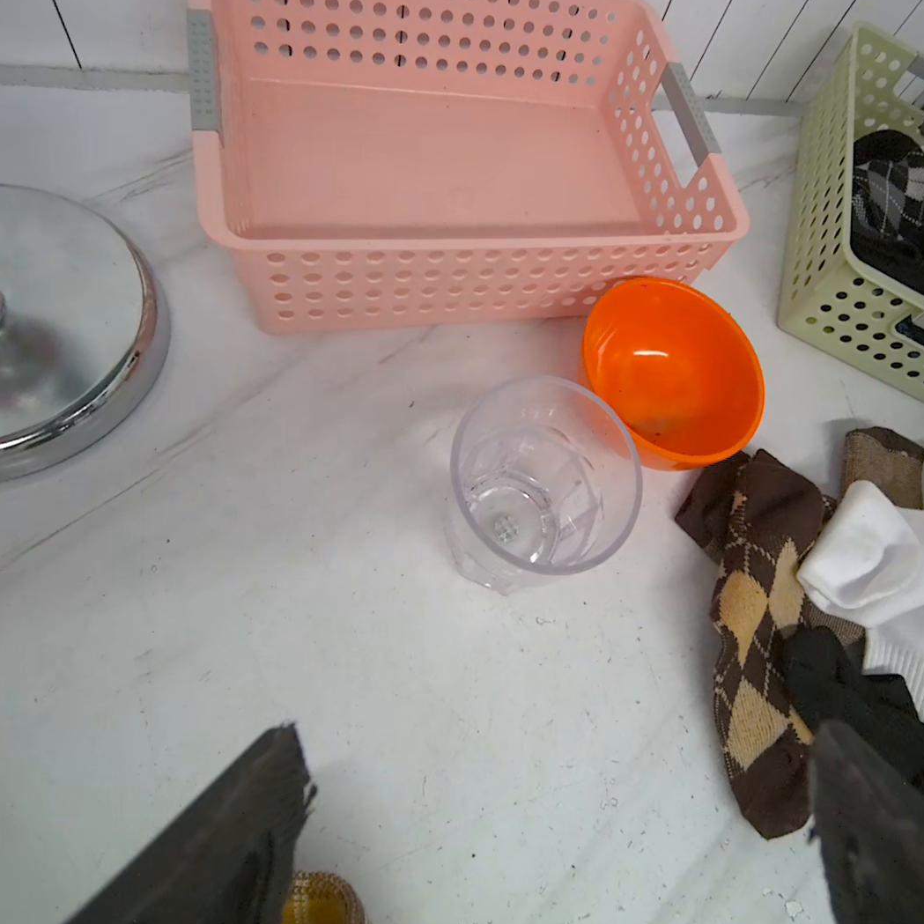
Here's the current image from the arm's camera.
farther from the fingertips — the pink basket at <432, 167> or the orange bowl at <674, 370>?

the pink basket

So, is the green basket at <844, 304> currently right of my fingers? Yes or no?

yes

